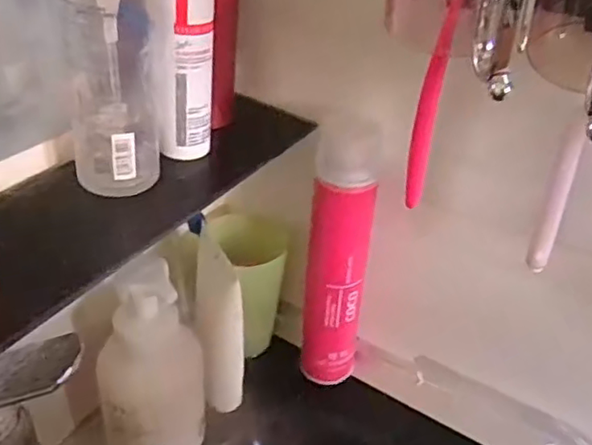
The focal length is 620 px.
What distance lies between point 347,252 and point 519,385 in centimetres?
20.7

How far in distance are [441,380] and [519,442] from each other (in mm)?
86

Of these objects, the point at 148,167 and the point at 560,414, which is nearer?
the point at 148,167

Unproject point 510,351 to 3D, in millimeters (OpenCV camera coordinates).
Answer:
(192, 115, 547)

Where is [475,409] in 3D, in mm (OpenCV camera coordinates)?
(166, 172, 571)

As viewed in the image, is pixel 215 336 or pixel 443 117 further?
pixel 215 336

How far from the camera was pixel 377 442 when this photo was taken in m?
0.571

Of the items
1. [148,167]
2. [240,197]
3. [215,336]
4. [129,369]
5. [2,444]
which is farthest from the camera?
[240,197]

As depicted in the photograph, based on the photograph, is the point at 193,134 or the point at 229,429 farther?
the point at 229,429

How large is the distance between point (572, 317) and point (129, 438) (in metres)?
0.368

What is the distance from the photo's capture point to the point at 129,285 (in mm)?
430

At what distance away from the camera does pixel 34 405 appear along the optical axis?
0.512 meters

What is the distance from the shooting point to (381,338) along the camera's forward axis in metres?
0.601

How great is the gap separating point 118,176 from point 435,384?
1.183ft

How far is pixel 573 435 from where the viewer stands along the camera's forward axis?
0.542 m

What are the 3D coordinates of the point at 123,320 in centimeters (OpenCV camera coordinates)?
(-12.3, 7.0, 46.2)

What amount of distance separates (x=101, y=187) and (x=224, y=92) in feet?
0.427

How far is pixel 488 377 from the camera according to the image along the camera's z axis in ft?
1.866

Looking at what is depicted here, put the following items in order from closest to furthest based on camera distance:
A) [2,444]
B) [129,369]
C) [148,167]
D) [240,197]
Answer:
[2,444], [148,167], [129,369], [240,197]

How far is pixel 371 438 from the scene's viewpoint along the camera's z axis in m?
0.574

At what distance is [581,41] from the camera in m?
0.274

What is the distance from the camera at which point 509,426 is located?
1.829 ft

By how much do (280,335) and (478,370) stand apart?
0.639 feet
